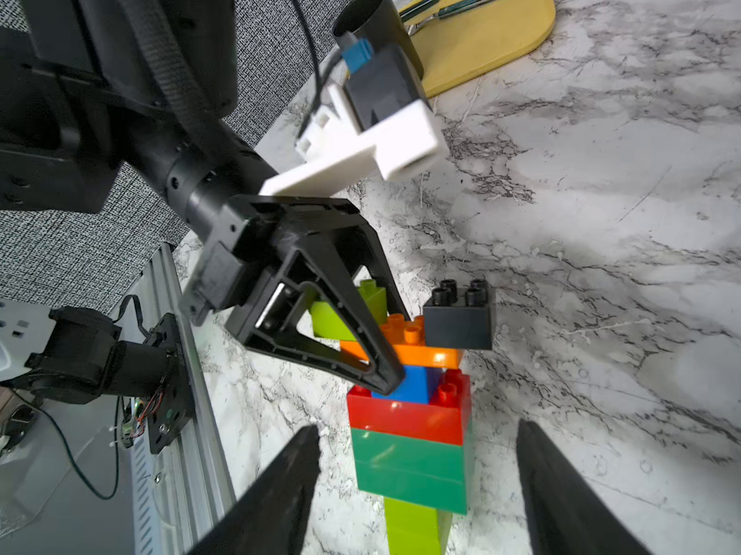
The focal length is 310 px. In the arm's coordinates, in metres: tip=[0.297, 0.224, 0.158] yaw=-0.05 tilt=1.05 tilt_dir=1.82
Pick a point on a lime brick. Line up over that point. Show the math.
Lime brick: pixel (329, 328)
Where the gripper would land: (516, 453)
Gap right in the picture ≈ -0.059 m
Gap up in the picture ≈ 0.049 m
Picture right, in the arm's axes = (cos(yaw), sin(yaw)) = (cos(-0.05), sin(-0.05)) = (0.999, -0.050)
Picture up, in the arm's axes = (-sin(yaw), cos(yaw)) = (0.050, 0.999)
Move = gap right · picture right + gap up · picture up = -0.059 · (0.999, -0.050) + 0.049 · (0.050, 0.999) = (-0.056, 0.052) m
Target = tip + move = (0.297, 0.224) + (-0.056, 0.052) = (0.241, 0.276) m
Distance to move = √((-0.056)² + 0.052²) = 0.076 m
Lined up before moving (within 0.02 m)? 0.076 ≥ 0.02, so no
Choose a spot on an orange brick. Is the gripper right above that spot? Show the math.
Orange brick: pixel (403, 332)
Where the gripper would land: (516, 453)
Gap right in the picture ≈ -0.028 m
Gap up in the picture ≈ 0.050 m
Picture right, in the arm's axes = (cos(yaw), sin(yaw)) = (cos(-0.05), sin(-0.05)) = (0.999, -0.050)
Picture up, in the arm's axes = (-sin(yaw), cos(yaw)) = (0.050, 0.999)
Move = gap right · picture right + gap up · picture up = -0.028 · (0.999, -0.050) + 0.050 · (0.050, 0.999) = (-0.025, 0.051) m
Target = tip + move = (0.297, 0.224) + (-0.025, 0.051) = (0.272, 0.275) m
Distance to move = √((-0.025)² + 0.051²) = 0.057 m
Lined up (within 0.02 m)? 0.057 ≥ 0.02, so no
